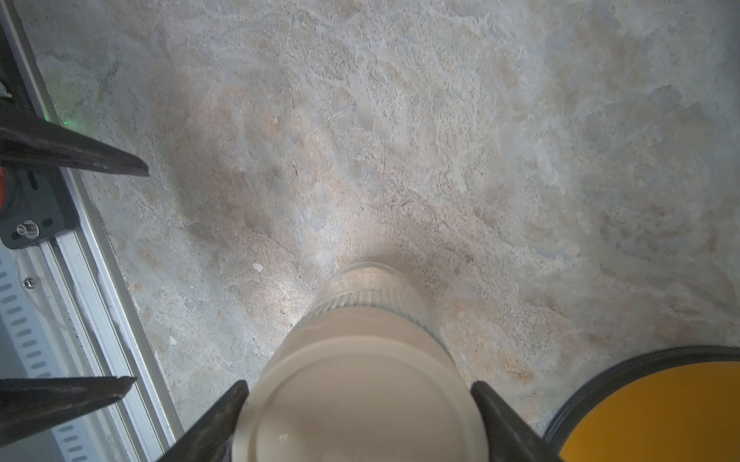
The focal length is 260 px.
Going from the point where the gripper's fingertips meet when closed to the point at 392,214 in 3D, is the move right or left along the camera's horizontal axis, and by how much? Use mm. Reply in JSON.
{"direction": "right", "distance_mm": 27}

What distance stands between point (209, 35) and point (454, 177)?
0.23m

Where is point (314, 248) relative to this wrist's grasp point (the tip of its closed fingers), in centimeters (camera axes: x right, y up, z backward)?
(-3.9, 4.7, -12.8)

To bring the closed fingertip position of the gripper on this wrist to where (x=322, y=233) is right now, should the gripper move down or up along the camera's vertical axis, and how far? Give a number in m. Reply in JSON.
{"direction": "up", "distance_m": 0.059}

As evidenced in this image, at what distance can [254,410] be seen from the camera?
0.08 metres

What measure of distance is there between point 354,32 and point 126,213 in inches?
9.70

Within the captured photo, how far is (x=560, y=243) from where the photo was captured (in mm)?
205

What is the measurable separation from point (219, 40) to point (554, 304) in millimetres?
338

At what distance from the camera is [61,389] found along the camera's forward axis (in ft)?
0.41

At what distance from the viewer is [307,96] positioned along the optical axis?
21.0 centimetres

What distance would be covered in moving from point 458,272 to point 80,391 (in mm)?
242

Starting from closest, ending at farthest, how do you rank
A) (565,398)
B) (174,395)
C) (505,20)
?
(505,20) → (565,398) → (174,395)

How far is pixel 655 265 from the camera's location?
0.658 feet

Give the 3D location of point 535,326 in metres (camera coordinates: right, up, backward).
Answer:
(0.145, -0.063, -0.213)

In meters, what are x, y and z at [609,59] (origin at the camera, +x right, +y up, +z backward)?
(0.182, 0.125, -0.189)

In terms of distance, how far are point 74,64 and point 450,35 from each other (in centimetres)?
31.7

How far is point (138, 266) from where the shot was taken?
0.24 metres

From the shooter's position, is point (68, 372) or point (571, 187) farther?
point (68, 372)

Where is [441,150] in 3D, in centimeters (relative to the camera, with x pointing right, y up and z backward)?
(6.5, 6.9, -20.6)

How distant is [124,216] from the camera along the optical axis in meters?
0.24

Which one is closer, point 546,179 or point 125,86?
point 546,179

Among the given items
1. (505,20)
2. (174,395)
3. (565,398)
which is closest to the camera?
(505,20)

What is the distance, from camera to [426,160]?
0.21 meters

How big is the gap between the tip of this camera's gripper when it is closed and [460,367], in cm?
16.1

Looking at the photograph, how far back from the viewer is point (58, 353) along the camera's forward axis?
0.25m

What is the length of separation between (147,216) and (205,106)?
0.10 meters

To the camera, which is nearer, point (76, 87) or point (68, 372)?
point (76, 87)
